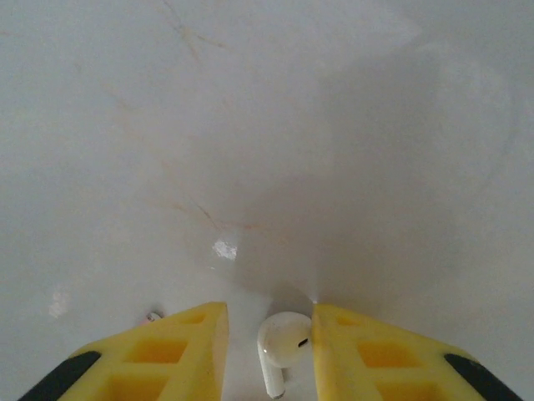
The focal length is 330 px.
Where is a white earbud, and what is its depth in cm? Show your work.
Position in the image: (284, 334)
Endpoints: (257, 340), (297, 361)
Apparent span = √((297 − 257)² + (361 − 340)²) = 45 px
Actual span ≈ 1.4 cm
Depth = focal length × actual span / apparent span = 330 × 1.4 / 45 = 10.3 cm
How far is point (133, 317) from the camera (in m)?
0.120
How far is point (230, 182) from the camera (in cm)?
9.5
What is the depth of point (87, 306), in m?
0.126
